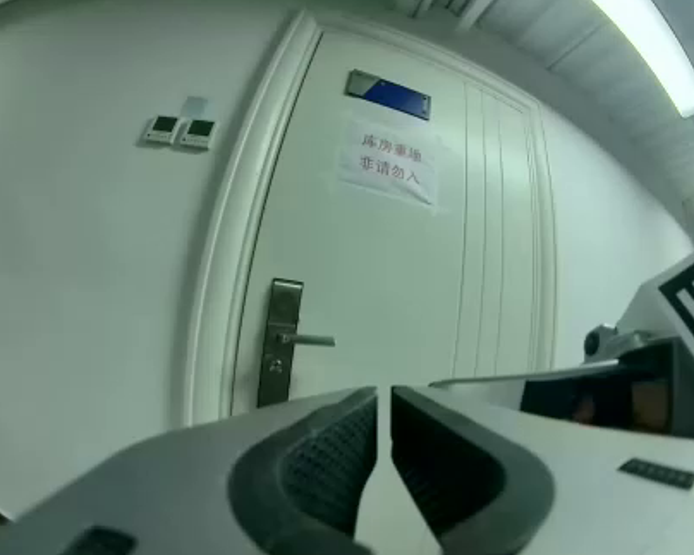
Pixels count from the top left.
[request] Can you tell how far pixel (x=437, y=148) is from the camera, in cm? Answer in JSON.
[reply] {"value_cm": 72.7}
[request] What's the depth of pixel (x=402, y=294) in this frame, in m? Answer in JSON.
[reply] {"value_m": 0.664}
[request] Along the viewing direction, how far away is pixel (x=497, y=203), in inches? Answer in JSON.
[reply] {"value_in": 29.6}
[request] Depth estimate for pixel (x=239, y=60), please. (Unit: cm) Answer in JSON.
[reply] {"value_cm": 63.1}
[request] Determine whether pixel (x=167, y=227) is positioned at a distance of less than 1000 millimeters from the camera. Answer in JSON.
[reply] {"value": true}
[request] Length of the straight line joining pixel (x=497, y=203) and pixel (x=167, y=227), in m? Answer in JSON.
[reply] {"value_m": 0.960}
